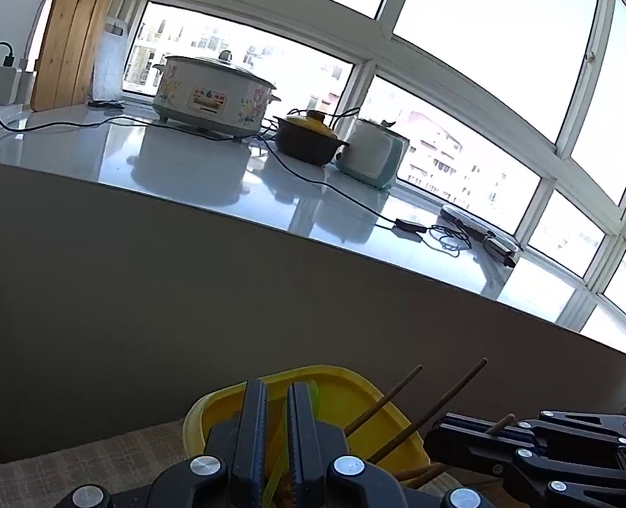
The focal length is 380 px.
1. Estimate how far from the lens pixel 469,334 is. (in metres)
0.448
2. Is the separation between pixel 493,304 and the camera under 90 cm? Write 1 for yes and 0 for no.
1
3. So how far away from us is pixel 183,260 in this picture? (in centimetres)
32.8
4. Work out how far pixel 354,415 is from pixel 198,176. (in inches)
12.0
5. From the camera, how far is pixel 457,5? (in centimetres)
96.5
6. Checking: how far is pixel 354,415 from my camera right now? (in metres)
0.255
